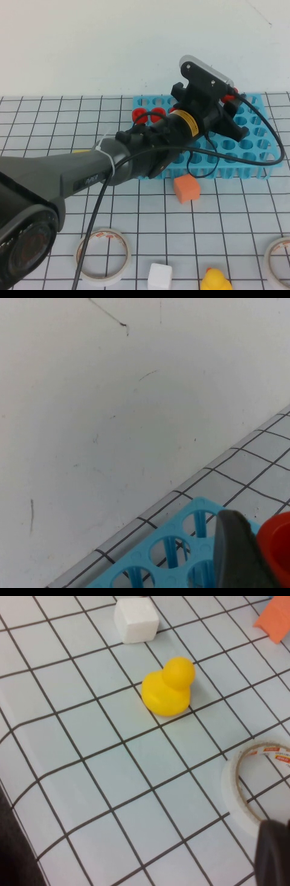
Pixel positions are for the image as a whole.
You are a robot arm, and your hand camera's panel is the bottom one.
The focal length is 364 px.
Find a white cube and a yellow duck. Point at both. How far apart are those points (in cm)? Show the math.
White cube: pixel (136, 621), depth ~ 35.5 cm
Yellow duck: pixel (169, 689), depth ~ 32.6 cm
Difference across the image ~ 7.6 cm
Depth difference = 35.5 - 32.6 = 2.9 cm
Distance = sqrt(difference across the image**2 + depth difference**2) = sqrt(7.6**2 + 2.9**2) = 8.1 cm
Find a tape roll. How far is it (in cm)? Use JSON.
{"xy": [267, 750], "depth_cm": 33.7}
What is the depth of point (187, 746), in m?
0.331
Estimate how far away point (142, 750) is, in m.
0.319
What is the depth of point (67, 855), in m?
0.270
